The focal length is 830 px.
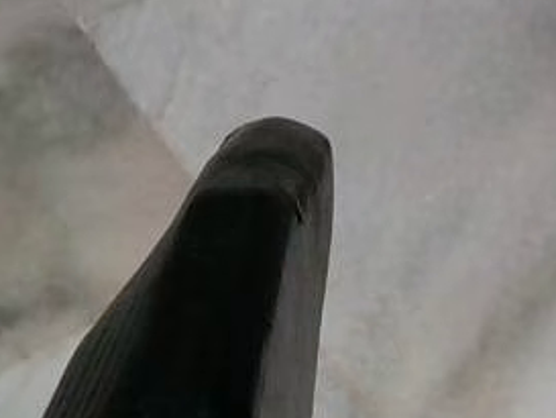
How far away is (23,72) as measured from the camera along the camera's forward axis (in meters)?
0.71

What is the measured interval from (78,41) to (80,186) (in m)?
0.12

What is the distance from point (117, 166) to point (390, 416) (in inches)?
11.83

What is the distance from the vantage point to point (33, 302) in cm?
76.7

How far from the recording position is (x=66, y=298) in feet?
2.48

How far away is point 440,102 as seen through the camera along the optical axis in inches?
24.31

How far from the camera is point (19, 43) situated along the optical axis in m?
0.71

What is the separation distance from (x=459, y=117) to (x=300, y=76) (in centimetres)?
12.7

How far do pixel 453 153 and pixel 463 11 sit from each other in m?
0.11

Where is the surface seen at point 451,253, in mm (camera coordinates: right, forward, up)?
(135, 645, -35)

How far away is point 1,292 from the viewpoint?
30.55 inches

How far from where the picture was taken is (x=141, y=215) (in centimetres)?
71.3

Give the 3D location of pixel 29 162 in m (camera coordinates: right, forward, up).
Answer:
(-0.202, 0.735, 0.041)

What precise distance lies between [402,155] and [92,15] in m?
0.27

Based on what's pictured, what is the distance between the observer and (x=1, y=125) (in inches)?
28.92

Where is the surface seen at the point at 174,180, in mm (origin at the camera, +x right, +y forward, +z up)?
(-81, 697, 24)

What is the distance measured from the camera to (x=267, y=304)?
0.225ft

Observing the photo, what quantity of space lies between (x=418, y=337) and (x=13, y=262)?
35.0 cm
